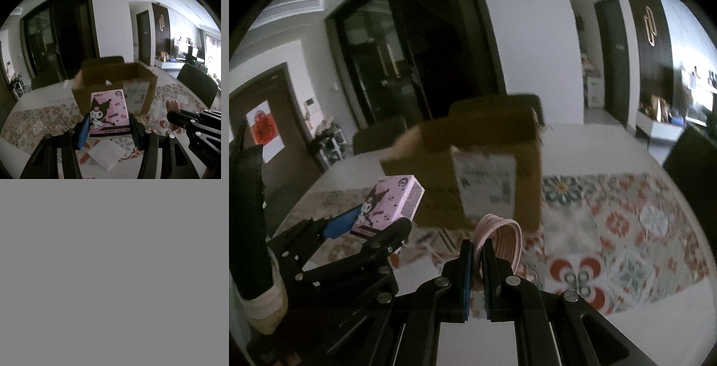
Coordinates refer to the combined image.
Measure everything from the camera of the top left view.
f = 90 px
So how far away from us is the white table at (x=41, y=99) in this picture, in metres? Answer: 0.452m
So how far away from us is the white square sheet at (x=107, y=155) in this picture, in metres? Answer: 0.189m
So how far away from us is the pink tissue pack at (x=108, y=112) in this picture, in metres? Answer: 0.110m
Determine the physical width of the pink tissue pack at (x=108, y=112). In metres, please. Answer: 0.050m
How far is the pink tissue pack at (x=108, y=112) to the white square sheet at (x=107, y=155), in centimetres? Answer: 16.6cm
